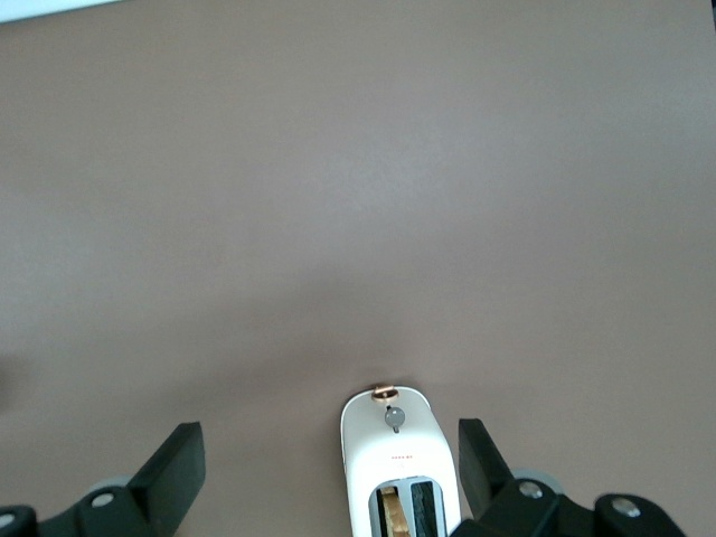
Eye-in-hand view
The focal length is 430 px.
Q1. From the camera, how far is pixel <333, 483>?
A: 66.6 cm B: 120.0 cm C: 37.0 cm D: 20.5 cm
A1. A

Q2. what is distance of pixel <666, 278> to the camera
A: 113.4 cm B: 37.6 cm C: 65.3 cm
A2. C

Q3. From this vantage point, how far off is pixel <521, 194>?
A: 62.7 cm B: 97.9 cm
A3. A

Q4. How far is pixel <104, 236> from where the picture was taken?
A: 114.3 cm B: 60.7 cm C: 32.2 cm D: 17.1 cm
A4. B

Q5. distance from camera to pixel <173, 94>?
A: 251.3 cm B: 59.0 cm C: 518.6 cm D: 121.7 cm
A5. B

